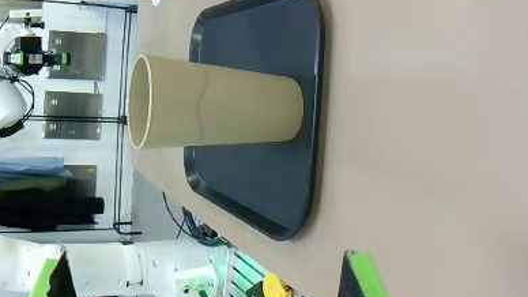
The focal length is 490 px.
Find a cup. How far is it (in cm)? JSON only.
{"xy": [184, 102], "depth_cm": 42.1}
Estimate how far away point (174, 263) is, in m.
0.962
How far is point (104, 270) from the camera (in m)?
0.915
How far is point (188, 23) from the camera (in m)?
0.800
